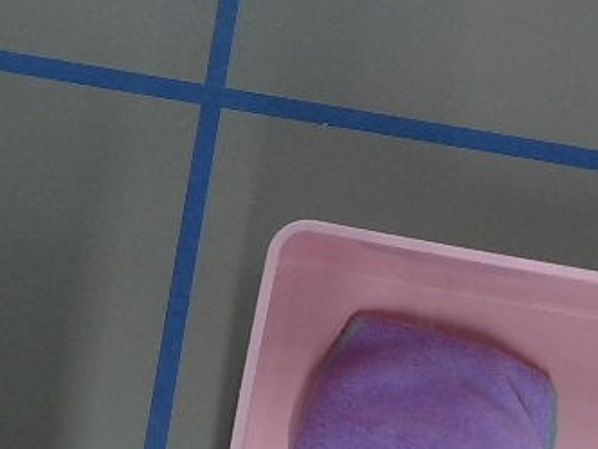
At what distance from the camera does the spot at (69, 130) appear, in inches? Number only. 15.5
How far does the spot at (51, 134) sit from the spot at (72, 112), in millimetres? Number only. 15
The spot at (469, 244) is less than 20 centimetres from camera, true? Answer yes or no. no
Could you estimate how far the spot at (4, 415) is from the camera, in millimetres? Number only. 381
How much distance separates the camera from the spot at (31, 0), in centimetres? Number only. 39.7
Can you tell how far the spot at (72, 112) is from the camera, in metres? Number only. 0.396
